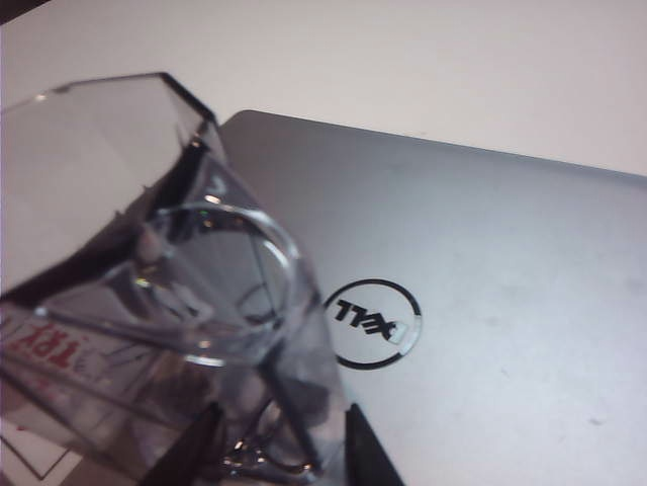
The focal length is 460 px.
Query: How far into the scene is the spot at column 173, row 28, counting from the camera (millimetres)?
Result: approximately 519 mm
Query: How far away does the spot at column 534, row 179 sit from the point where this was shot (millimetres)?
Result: approximately 210 mm
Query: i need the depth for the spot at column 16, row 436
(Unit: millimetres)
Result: approximately 173 mm
